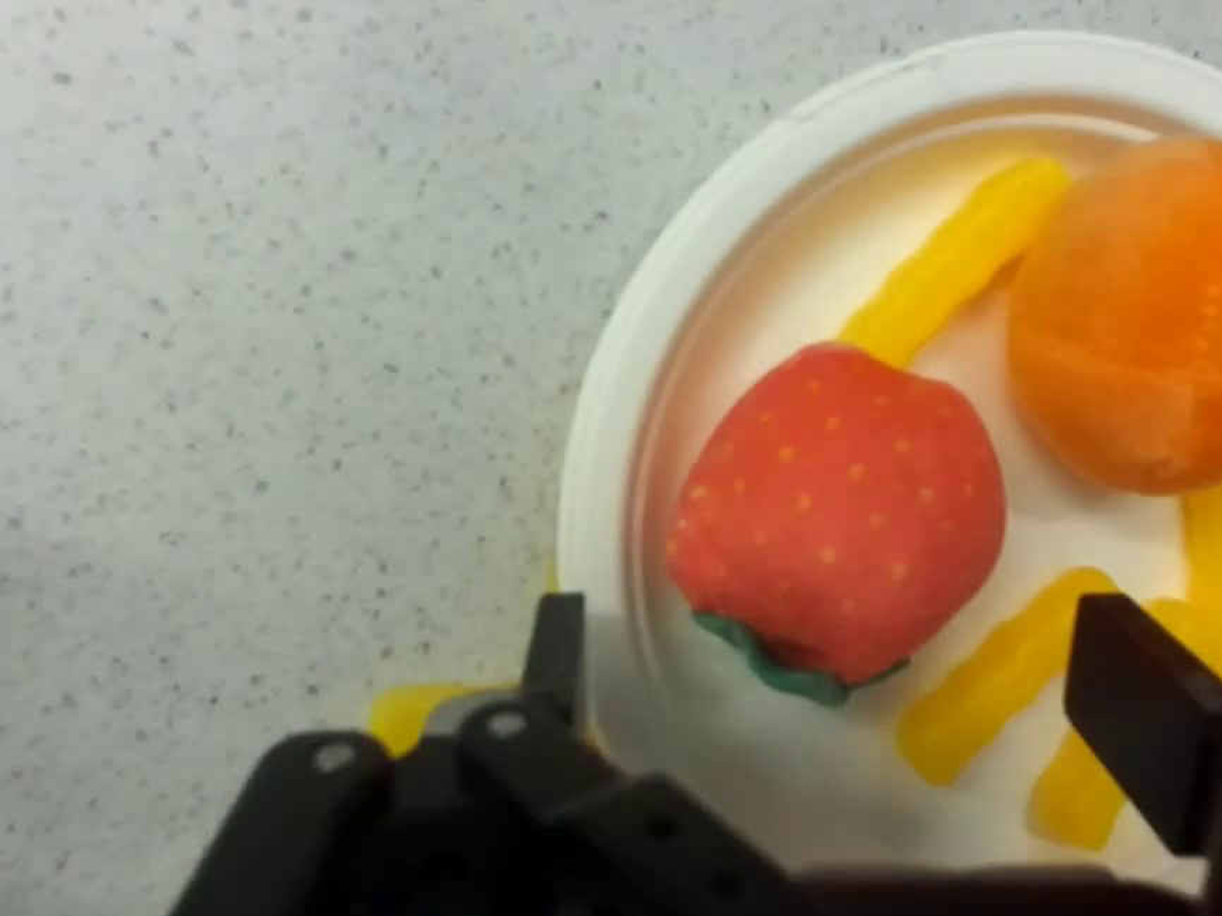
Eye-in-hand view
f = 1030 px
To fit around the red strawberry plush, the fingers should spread 5.3 centimeters.
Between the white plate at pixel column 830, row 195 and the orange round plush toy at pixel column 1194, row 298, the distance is 5.9 centimeters.
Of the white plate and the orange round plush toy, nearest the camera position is the orange round plush toy.
